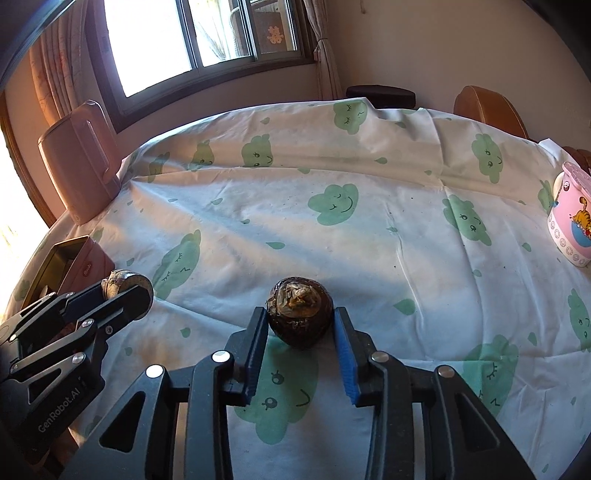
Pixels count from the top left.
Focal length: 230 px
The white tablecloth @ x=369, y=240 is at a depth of 16.2 centimetres.
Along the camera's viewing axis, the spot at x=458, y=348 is 9.7 centimetres out.
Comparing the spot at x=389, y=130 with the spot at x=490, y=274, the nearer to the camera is the spot at x=490, y=274.
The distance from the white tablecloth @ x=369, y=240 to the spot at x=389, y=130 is 14.2 centimetres.
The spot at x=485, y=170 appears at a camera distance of 17.7 centimetres.
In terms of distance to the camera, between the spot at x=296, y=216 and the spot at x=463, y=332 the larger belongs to the spot at x=296, y=216.
